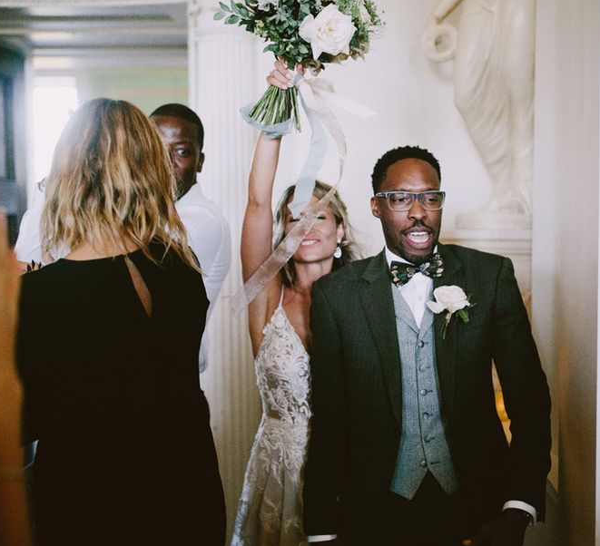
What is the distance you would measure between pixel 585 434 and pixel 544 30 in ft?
4.95

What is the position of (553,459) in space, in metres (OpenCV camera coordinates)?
(0.89, 0.66, 2.27)

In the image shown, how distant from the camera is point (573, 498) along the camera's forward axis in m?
1.94

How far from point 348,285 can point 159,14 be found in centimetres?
230

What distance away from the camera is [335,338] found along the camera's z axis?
166 cm

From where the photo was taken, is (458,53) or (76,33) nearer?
(458,53)

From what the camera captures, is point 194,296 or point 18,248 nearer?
point 194,296

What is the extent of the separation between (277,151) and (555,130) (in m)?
1.08

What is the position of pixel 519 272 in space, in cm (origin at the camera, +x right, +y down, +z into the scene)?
(88, 0, 260)

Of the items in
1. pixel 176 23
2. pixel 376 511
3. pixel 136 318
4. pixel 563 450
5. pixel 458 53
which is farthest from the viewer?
pixel 176 23

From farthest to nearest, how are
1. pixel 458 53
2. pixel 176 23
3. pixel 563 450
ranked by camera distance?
pixel 176 23
pixel 458 53
pixel 563 450

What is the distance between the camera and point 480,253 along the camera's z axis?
5.51 feet

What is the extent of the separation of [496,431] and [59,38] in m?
3.16

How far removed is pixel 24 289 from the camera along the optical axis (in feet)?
3.00

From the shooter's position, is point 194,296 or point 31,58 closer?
point 194,296

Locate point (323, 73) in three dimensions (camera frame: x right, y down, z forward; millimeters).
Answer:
(110, -938, 3047)

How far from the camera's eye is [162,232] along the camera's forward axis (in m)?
1.21

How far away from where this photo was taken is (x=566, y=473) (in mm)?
2018

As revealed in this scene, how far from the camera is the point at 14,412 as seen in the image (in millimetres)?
661

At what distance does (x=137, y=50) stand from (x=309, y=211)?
7.88ft

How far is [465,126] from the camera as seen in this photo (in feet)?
9.71

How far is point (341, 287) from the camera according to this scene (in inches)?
66.4

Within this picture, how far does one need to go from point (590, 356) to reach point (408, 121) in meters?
1.67
